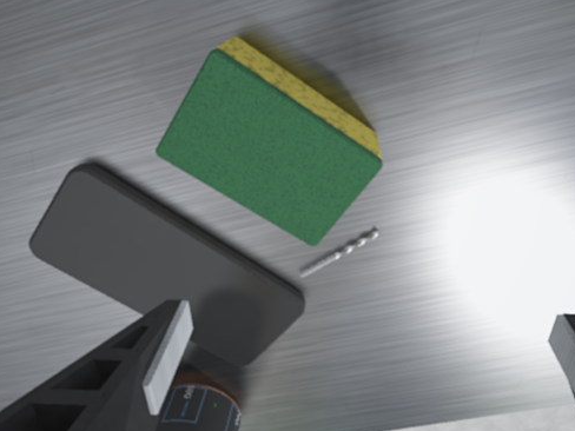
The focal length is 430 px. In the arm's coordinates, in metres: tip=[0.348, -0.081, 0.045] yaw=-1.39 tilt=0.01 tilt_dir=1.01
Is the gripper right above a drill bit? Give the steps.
Drill bit: pixel (337, 254)
Going straight down, the gripper lands at: (361, 172)
Error right in the picture: about -0.008 m
Error up in the picture: about -0.074 m
Picture right, in the arm's axes = (cos(yaw), sin(yaw)) = (cos(-1.39), sin(-1.39)) = (0.180, -0.984)
Picture up, in the arm's axes = (-sin(yaw), cos(yaw)) = (0.984, 0.180)
Move = error right * picture right + error up * picture up = -0.008 * (0.180, -0.984) + (-0.074) * (0.984, 0.180) = (-0.074, -0.005) m
New position = tip + move = (0.348, -0.081) + (-0.074, -0.005) = (0.274, -0.086) m
Distance to move = sqrt((-0.074)^2 + (-0.005)^2) = 0.074 m
Lined up (within 0.02 m)? 0.074 >= 0.02, so no
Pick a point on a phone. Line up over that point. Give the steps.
Phone: pixel (162, 264)
Going straight down, the gripper lands at: (361, 172)
Error right in the picture: about -0.114 m
Error up in the picture: about -0.082 m
Picture right, in the arm's axes = (cos(yaw), sin(yaw)) = (cos(-1.39), sin(-1.39)) = (0.180, -0.984)
Picture up, in the arm's axes = (-sin(yaw), cos(yaw)) = (0.984, 0.180)
Move = error right * picture right + error up * picture up = -0.114 * (0.180, -0.984) + (-0.082) * (0.984, 0.180) = (-0.101, 0.097) m
New position = tip + move = (0.348, -0.081) + (-0.101, 0.097) = (0.247, 0.016) m
Distance to move = sqrt((-0.101)^2 + 0.097^2) = 0.140 m
Lined up before the move (within 0.02 m)? 0.140 >= 0.02, so no
